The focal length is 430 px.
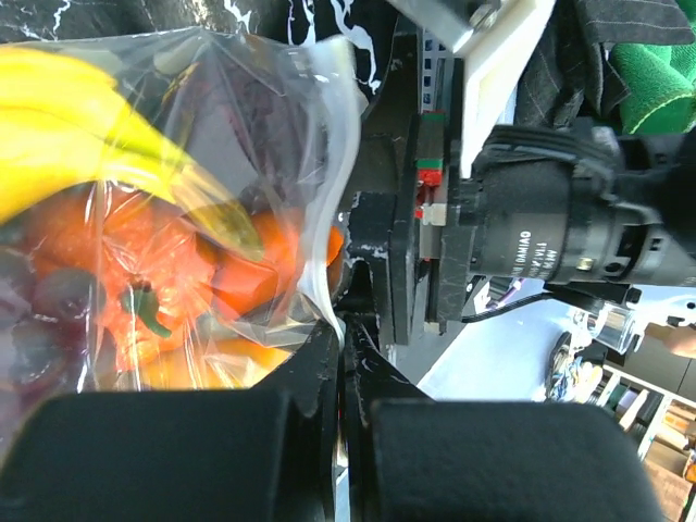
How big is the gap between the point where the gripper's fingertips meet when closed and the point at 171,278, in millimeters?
100

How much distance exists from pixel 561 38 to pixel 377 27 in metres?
0.12

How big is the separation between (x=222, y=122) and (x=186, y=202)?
1.77 inches

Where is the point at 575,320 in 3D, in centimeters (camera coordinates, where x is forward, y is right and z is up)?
(85.1, 45.7, -11.2)

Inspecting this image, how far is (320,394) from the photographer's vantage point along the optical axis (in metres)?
0.08

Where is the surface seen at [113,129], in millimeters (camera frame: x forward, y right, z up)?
(174, -98, 56)

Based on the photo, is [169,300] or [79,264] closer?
[79,264]

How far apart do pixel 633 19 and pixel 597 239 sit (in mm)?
99

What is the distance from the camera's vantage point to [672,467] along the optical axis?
3.50 meters

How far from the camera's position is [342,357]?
10.3cm

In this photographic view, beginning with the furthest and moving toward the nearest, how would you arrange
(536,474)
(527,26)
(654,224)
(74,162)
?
(74,162) → (654,224) → (527,26) → (536,474)

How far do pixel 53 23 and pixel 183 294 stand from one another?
122 millimetres

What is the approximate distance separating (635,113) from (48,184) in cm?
27.9

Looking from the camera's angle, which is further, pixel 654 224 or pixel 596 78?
pixel 596 78

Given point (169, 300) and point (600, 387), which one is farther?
point (600, 387)

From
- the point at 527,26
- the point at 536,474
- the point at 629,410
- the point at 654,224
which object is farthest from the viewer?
the point at 629,410

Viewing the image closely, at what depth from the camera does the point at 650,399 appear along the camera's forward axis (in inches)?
153.02

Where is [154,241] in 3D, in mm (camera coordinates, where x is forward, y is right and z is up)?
(196, -90, 11)

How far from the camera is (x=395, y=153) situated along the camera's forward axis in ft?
0.66

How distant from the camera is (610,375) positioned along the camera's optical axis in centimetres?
415.4

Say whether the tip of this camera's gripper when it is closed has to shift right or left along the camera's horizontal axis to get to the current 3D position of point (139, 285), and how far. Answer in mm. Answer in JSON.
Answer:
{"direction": "left", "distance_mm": 96}

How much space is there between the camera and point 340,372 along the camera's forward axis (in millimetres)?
95

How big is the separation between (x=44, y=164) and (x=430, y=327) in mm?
168

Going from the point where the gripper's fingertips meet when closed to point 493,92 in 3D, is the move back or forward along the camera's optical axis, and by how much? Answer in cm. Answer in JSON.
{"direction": "back", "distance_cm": 3.1}

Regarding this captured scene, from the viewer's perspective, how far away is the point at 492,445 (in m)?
0.03

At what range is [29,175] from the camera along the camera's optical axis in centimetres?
15.7

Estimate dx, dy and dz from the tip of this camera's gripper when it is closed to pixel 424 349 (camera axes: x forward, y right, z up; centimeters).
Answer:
(29.3, 8.0, -6.9)
